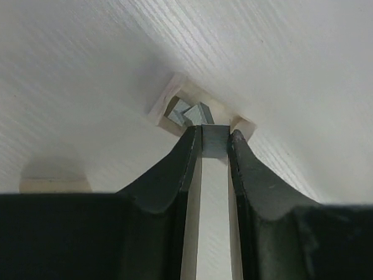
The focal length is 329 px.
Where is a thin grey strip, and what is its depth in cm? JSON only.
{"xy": [214, 139], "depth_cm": 13.9}
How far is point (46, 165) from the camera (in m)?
0.15
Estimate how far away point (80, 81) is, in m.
0.15
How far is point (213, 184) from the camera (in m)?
0.20
